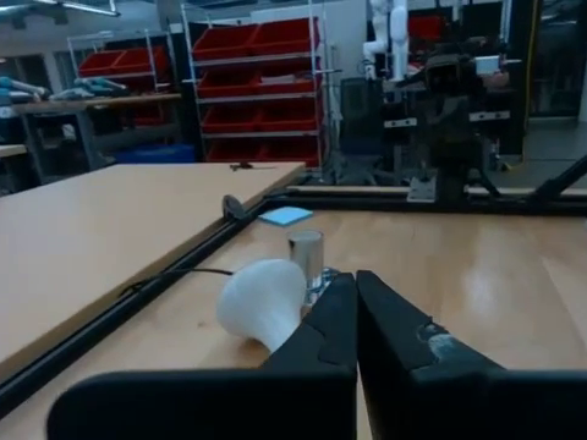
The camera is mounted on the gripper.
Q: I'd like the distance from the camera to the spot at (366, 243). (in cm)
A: It's about 58.7 cm away.
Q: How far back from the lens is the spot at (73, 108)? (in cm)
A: Estimated at 305.6 cm.
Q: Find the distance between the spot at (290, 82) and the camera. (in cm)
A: Looks like 313.5 cm.
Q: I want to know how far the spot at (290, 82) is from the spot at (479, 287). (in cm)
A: About 294.3 cm.
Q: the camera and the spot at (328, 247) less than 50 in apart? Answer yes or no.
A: yes
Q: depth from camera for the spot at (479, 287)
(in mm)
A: 441 mm, roughly.
